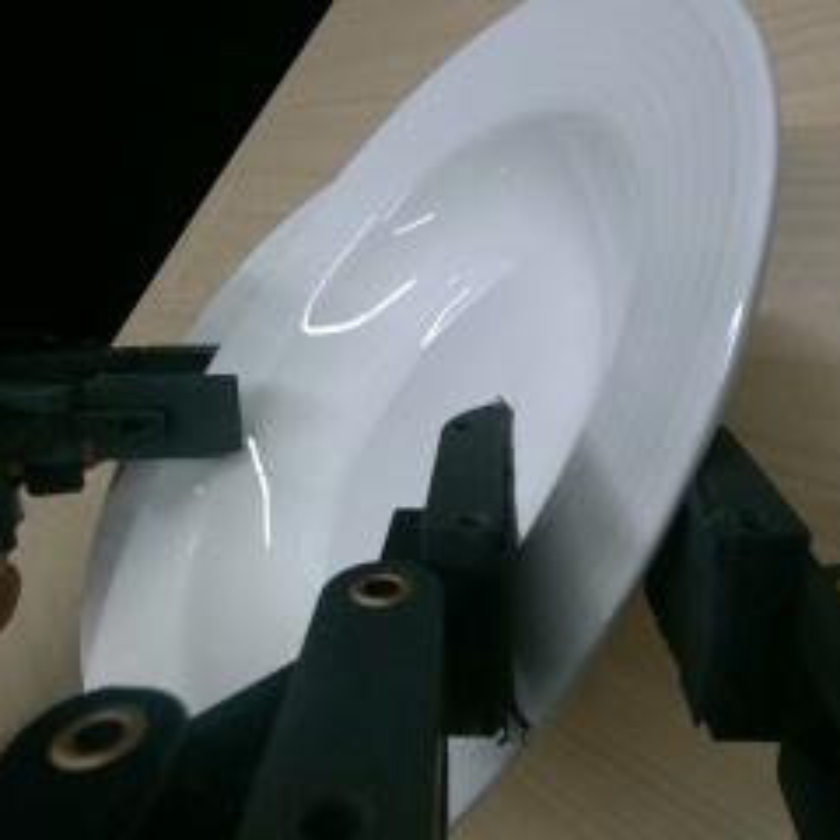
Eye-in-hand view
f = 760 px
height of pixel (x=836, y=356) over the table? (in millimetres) 0 millimetres
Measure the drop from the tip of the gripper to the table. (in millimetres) 76 millimetres
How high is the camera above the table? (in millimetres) 161 millimetres
